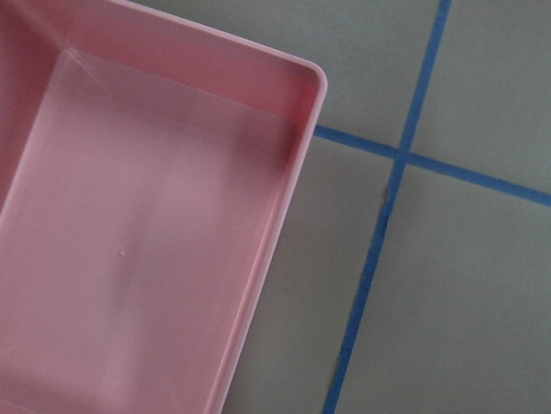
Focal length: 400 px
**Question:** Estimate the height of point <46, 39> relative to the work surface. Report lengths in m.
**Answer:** 0.026 meters

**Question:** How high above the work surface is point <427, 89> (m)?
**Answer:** 0.000 meters

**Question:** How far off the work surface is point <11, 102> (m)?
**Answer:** 0.033 meters

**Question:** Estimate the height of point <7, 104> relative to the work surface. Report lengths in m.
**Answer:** 0.037 meters

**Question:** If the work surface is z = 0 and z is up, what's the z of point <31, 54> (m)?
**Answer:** 0.032 meters

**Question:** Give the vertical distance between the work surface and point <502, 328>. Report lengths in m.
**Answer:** 0.000 meters

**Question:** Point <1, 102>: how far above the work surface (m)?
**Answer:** 0.043 meters

